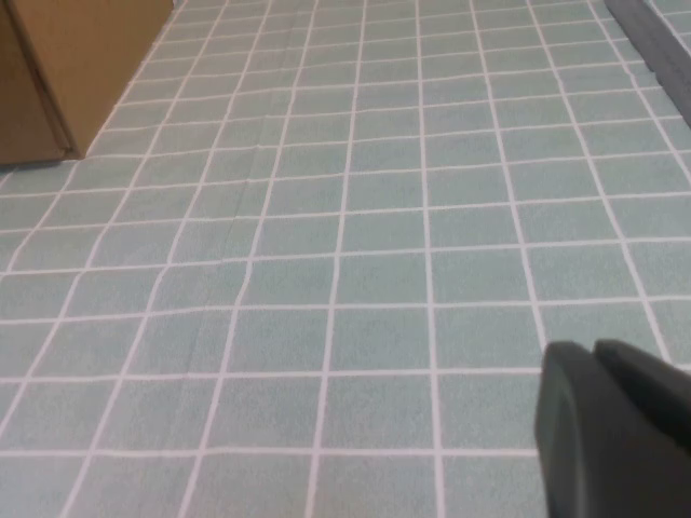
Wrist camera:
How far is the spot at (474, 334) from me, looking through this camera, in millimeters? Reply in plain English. In camera coordinates, the spot at (474, 334) has a depth of 301 mm.
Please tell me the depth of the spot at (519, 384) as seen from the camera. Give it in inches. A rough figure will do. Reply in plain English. From the lens, the spot at (519, 384) is about 11 in away.
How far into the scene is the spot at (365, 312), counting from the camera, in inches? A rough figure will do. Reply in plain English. The range from the camera to the spot at (365, 312) is 13 in.
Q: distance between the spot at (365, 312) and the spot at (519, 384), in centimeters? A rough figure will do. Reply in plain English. The distance of the spot at (365, 312) from the spot at (519, 384) is about 8 cm.
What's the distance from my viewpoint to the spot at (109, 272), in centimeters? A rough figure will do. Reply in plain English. In this image, the depth of the spot at (109, 272) is roughly 37 cm.
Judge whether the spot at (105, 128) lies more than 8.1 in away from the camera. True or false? true
